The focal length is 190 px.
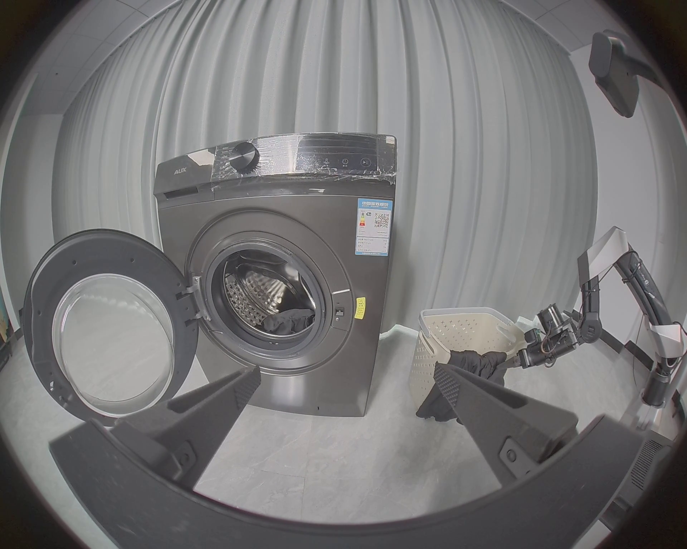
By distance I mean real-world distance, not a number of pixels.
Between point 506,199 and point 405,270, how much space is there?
2.490 ft

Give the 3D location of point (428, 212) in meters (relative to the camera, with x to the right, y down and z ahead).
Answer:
(0.447, -0.321, 0.892)

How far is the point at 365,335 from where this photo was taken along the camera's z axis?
44.5 centimetres

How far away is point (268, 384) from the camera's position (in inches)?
20.61

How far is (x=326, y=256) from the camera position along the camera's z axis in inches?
15.31

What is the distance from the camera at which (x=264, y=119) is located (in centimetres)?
71.0

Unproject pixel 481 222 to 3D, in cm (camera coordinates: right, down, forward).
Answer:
(80.5, -29.9, 90.4)

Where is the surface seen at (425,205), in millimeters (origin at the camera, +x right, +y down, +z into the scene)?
(429, -356, 892)

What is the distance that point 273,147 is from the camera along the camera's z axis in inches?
12.30

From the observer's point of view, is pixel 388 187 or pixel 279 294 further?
pixel 279 294

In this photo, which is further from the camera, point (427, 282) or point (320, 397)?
point (427, 282)

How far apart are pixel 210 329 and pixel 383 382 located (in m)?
0.72

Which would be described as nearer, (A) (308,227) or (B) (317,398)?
(A) (308,227)

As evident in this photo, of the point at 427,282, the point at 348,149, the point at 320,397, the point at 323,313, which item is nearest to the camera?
the point at 348,149

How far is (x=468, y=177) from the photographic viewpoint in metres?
0.80

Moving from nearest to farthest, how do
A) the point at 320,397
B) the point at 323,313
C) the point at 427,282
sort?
the point at 323,313
the point at 320,397
the point at 427,282

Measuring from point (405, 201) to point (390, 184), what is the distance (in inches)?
22.96

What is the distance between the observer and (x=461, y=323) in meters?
0.70

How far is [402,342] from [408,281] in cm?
35.8

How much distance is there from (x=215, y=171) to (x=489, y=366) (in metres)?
0.88

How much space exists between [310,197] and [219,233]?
23.6cm

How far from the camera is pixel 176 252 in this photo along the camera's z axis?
15.47 inches

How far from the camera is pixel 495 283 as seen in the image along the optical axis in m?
1.02
